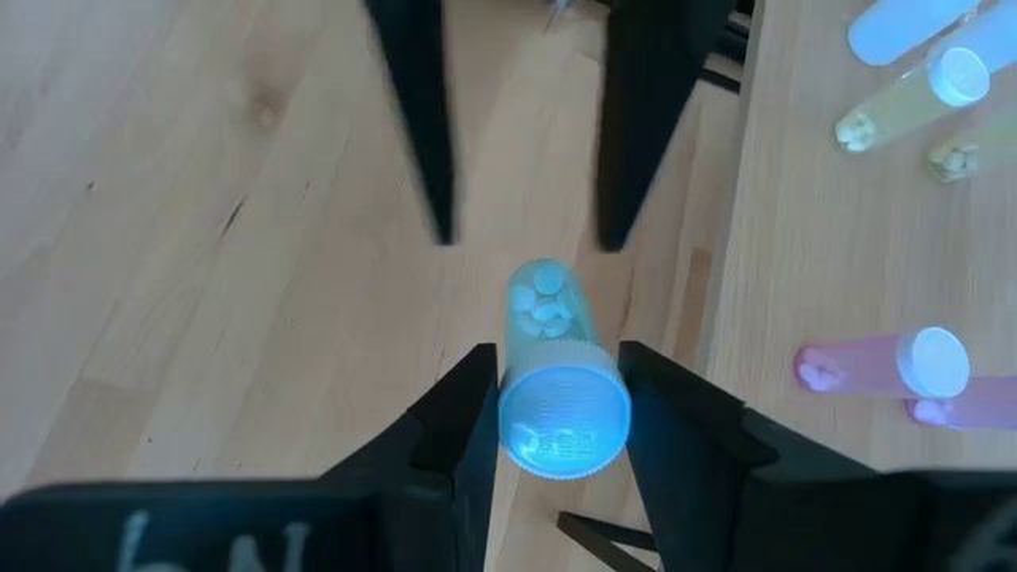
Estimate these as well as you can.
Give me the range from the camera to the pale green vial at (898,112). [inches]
10.1 in.
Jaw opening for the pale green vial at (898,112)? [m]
0.027 m.
